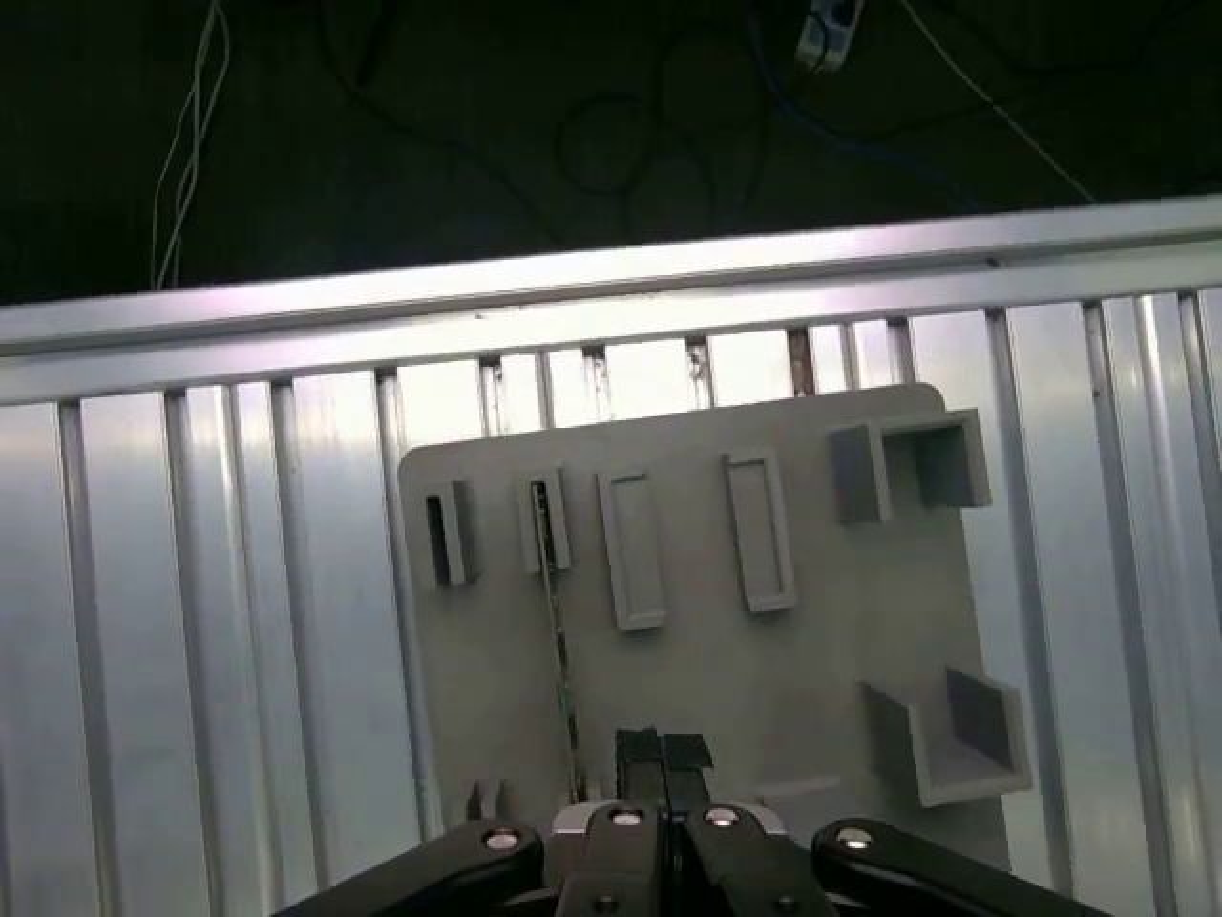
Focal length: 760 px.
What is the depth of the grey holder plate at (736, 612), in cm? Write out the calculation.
Real span ≈ 20.5 cm
Edge pixels: (428, 690), (974, 621)
Apparent span = √((974 - 428)² + (690 - 621)²) = 550 px
Depth = focal length · real span / apparent span = 760 · 20.5 / 550 = 28.3 cm
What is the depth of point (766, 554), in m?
0.27
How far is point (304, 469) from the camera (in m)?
0.29
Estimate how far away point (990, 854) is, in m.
0.28
